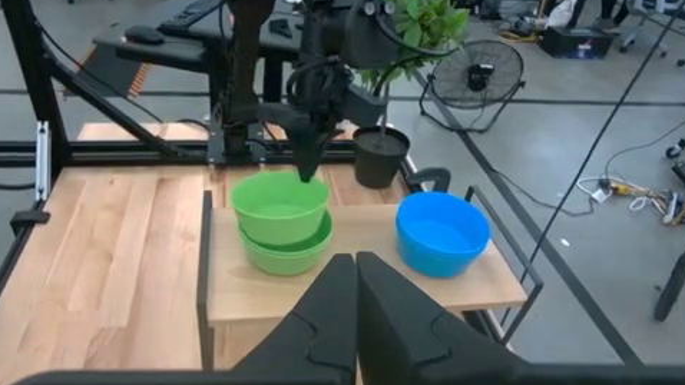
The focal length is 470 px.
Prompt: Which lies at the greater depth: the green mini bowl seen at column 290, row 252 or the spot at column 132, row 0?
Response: The spot at column 132, row 0.

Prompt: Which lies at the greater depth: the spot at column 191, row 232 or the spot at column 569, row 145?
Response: The spot at column 569, row 145.

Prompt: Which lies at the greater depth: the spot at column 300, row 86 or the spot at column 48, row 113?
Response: The spot at column 48, row 113.

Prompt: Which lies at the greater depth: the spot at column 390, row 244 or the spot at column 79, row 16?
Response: The spot at column 79, row 16.

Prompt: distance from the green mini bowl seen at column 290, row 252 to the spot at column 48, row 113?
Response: Approximately 62.0 cm.

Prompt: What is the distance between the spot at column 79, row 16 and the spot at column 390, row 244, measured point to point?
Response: Approximately 410.5 cm.

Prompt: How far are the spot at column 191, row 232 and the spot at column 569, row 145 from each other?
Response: Approximately 275.8 cm.

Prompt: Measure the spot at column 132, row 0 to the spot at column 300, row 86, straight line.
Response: Approximately 439.3 cm.

